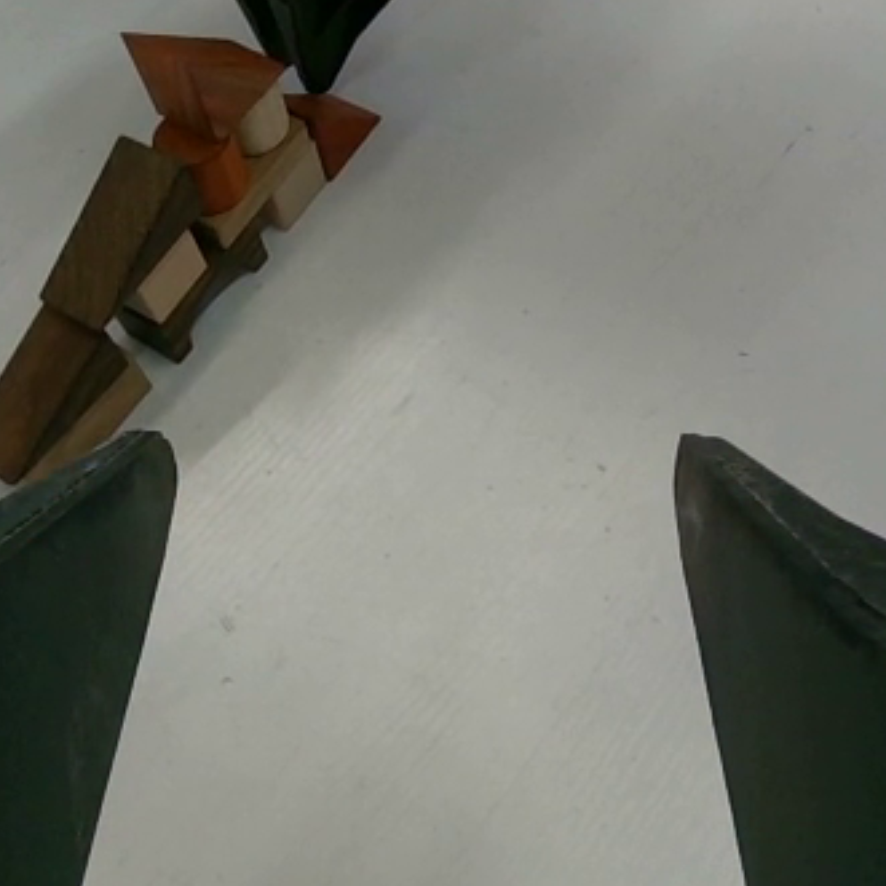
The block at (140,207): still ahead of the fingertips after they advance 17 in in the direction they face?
No
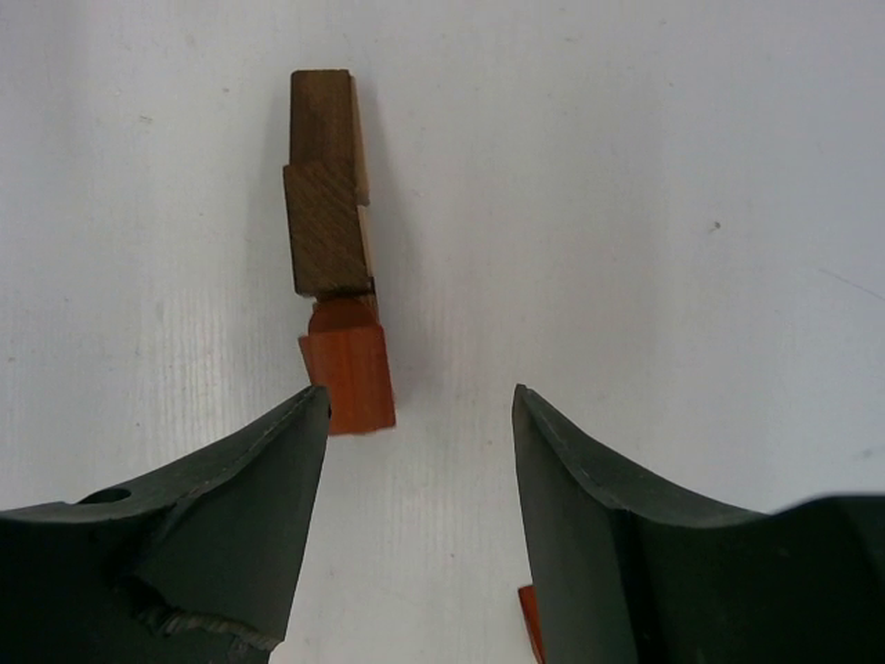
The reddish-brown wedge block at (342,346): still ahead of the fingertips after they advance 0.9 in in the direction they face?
Yes
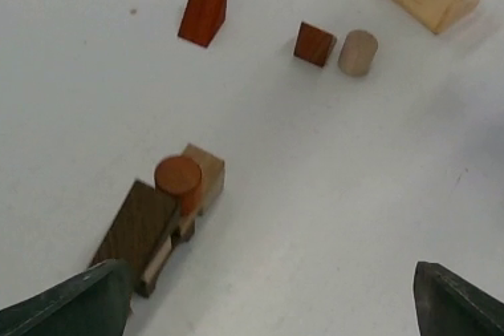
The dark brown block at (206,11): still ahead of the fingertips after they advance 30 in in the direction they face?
No
